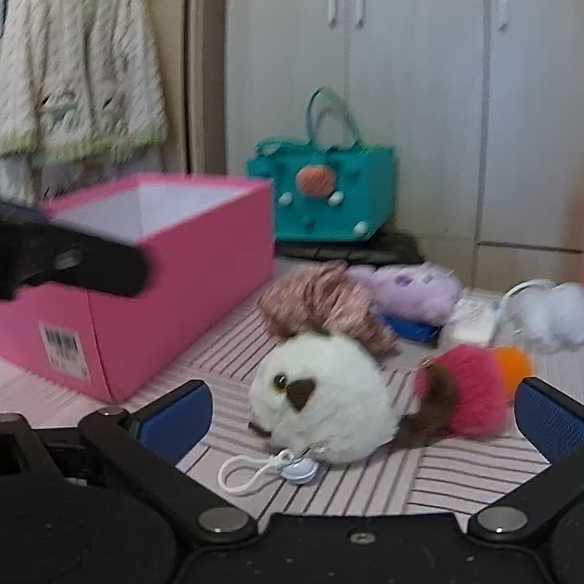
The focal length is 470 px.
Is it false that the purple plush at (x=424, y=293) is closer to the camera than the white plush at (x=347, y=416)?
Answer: Yes.
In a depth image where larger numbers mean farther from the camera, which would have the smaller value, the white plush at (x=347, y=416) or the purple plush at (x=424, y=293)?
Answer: The white plush.
